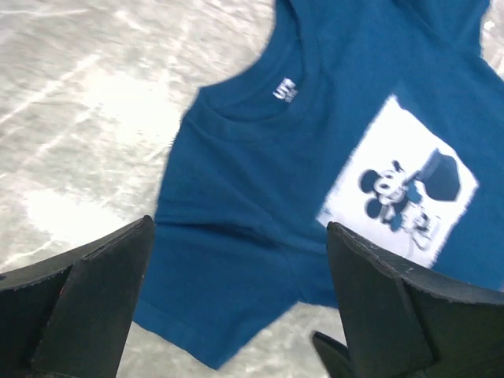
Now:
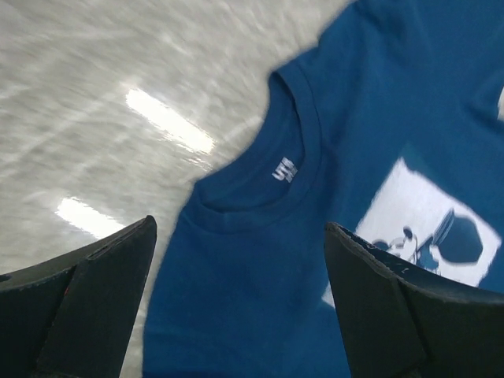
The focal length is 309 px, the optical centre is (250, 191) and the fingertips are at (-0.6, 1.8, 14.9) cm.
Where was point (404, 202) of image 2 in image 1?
[394, 136]
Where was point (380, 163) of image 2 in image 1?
[374, 97]
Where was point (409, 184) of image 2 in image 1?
[400, 120]
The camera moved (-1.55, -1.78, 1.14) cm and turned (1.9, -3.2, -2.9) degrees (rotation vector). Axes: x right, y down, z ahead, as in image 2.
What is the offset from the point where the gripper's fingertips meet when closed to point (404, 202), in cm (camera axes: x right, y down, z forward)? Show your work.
Match in image 1: (394, 136)
Lens distortion: too large to triangulate
Depth by eye ≈ 34.4 cm
Right of the camera = (x - centre x) · depth / focal length = (404 - 250) · 34.4 / 309 = 17.1 cm
Down from the camera = (y - centre y) · depth / focal length = (202 - 191) · 34.4 / 309 = 1.2 cm
Offset = (right, down, depth) - fingertips = (17.1, 1.2, 34.4) - (-0.6, 1.8, 14.9) = (17.7, -0.6, 19.5) cm
Would closing now pinch that exact spot? no
